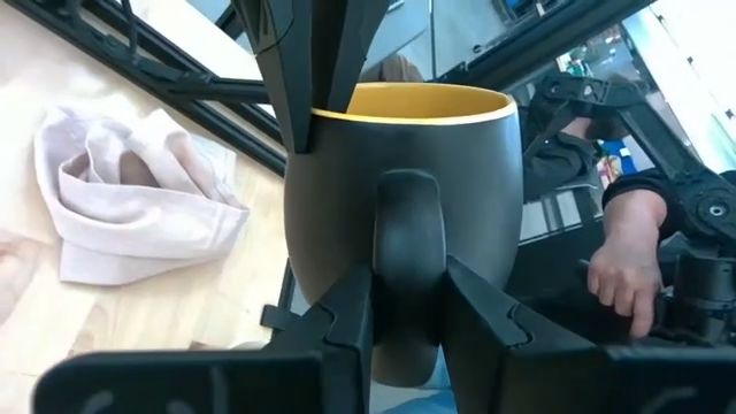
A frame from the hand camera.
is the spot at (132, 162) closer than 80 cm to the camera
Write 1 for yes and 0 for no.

1

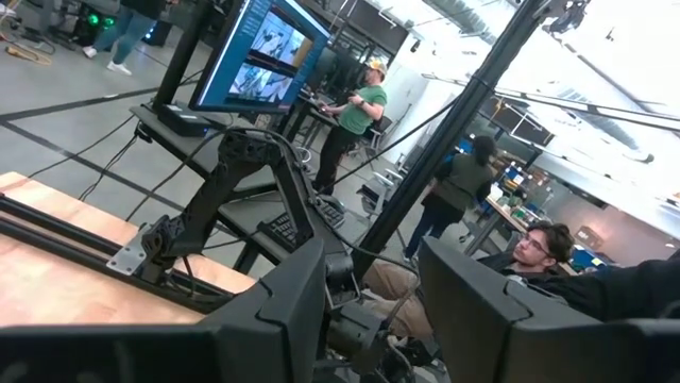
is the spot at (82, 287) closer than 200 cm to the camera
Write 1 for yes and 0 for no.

1

